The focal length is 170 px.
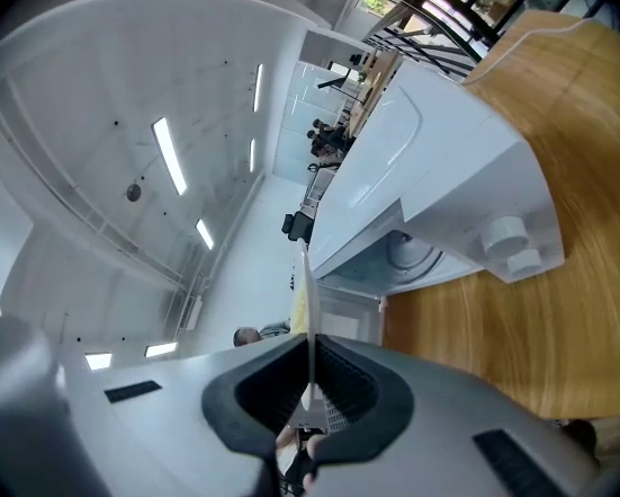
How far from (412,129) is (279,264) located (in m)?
5.09

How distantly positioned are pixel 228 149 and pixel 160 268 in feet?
11.62

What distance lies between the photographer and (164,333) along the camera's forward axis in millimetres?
3127

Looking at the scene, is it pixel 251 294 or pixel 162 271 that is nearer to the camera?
pixel 162 271

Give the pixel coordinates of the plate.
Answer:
(306, 295)

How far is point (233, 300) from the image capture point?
4.49 m

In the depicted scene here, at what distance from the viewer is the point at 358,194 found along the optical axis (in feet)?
0.76

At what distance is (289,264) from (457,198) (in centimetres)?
514.7

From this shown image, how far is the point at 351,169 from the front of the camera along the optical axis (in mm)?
295

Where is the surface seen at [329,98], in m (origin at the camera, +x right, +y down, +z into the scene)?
(0.455, -3.787, 3.488)

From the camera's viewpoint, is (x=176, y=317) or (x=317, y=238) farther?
(x=176, y=317)

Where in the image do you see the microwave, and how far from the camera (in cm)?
[425, 183], 10.5 cm

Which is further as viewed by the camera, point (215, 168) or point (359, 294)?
point (215, 168)

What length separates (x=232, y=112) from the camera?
3.45 m

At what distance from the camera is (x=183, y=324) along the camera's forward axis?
11.297ft

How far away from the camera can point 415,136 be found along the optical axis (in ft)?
0.41

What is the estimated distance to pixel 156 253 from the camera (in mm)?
2787

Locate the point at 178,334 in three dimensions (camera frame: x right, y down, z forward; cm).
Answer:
(-327.0, 208.4, 332.8)

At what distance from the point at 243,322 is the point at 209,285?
4.632ft
